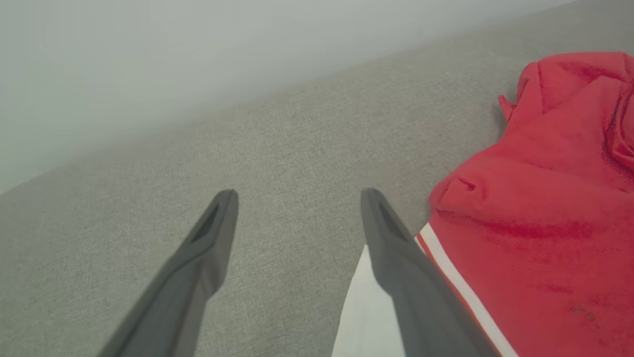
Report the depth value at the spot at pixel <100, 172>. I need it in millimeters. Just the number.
366
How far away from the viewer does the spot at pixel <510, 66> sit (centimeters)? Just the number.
38.0
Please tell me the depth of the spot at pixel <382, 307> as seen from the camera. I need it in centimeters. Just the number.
22.6
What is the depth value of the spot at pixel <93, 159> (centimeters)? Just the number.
38.5
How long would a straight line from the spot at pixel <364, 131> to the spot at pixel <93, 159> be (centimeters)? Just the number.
34.1
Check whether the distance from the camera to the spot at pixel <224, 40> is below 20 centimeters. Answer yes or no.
no
